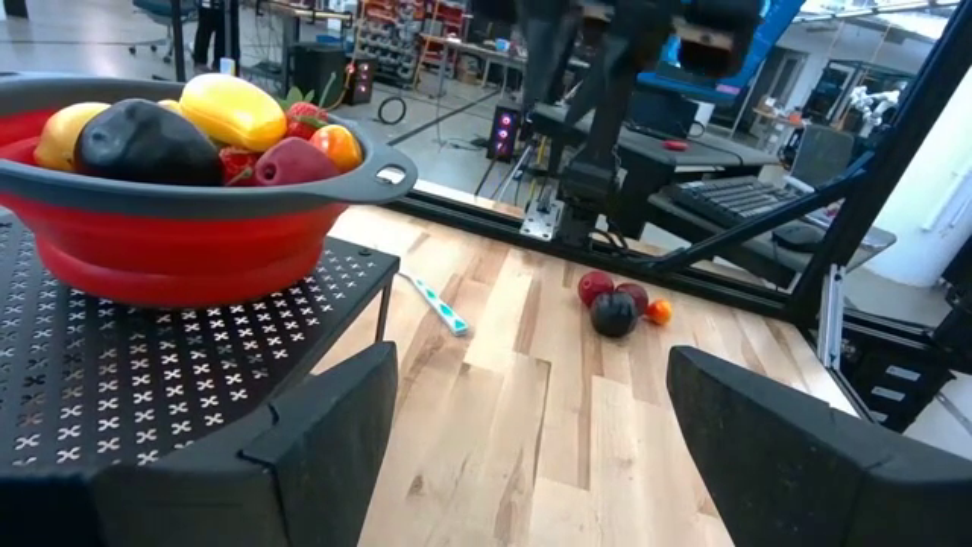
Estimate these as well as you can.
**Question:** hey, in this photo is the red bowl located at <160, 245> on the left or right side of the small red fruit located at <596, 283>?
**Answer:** Left

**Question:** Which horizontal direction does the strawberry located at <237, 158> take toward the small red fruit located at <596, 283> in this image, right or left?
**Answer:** Right

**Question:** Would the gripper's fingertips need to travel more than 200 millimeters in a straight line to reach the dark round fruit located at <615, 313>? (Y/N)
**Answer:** Y

